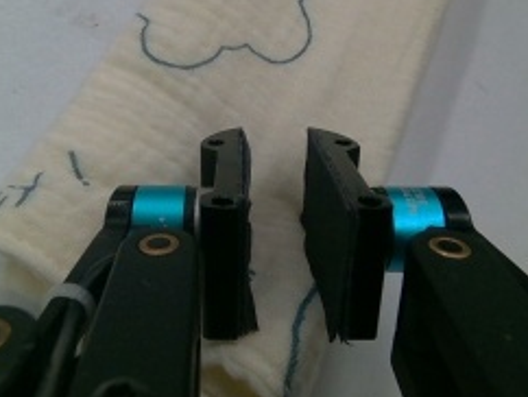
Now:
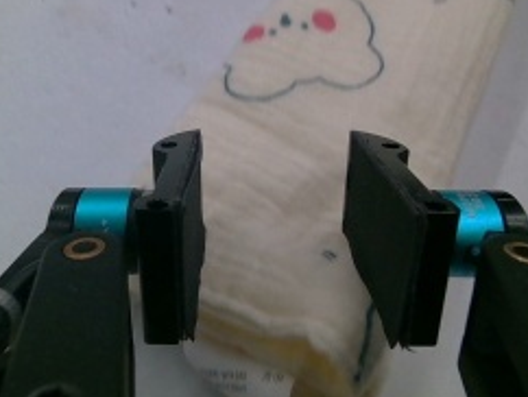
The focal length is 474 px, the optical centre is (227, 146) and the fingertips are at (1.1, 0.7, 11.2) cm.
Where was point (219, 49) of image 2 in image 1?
out of view
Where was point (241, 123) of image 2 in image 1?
[161, 95]
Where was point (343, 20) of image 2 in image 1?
out of view
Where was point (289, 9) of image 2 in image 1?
out of view
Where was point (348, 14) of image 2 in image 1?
out of view
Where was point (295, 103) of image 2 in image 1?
[221, 73]
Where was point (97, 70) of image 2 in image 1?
out of view
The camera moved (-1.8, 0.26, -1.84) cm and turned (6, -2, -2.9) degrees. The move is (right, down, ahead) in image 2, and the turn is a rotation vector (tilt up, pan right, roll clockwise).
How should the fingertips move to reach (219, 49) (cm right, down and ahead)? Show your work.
Same point in image 1: out of view, so can't triangulate
Depth by eye ≈ 17.4 cm
Right of the camera = (x - centre x) * depth / focal length = (219 - 227) * 17.4 / 474 = -0.3 cm
Down from the camera = (y - centre y) * depth / focal length = (49 - 146) * 17.4 / 474 = -3.6 cm
From the fingertips = (right, down, depth) - fingertips = (-0.3, -3.6, 17.4) - (1.1, 0.7, 11.2) = (-1.4, -4.3, 6.2) cm
Between the fingers? no
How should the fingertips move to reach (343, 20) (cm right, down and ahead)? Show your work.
Same point in image 1: out of view, so can't triangulate
Depth by eye ≈ 15.5 cm
Right of the camera = (x - centre x) * depth / focal length = (343 - 227) * 15.5 / 474 = 3.8 cm
Down from the camera = (y - centre y) * depth / focal length = (20 - 146) * 15.5 / 474 = -4.1 cm
From the fingertips = (right, down, depth) - fingertips = (3.8, -4.1, 15.5) - (1.1, 0.7, 11.2) = (2.7, -4.8, 4.3) cm
Between the fingers? no
